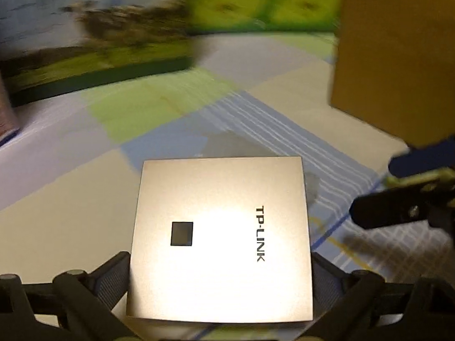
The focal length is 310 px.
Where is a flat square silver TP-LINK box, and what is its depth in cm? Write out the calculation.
Position in the image: (220, 237)
Opposite edges: (132, 239), (310, 239)
Size in pixels = 310 - 132 = 178 px
Physical size ≈ 8.3 cm
Depth = focal length × physical size / size in pixels = 310 × 8.3 / 178 = 14.5 cm
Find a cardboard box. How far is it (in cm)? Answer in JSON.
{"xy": [431, 55], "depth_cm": 18.6}
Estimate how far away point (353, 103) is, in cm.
27.2
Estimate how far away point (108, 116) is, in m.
0.294
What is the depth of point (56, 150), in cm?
25.9
